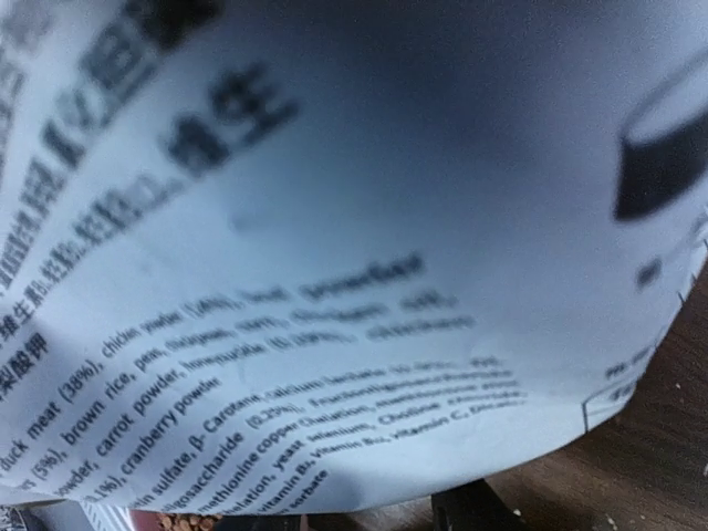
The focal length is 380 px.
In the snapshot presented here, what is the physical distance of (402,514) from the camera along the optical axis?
0.544 feet

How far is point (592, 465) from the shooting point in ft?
0.446

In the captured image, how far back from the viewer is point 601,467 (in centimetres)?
13.4

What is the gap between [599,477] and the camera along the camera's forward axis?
0.435 ft
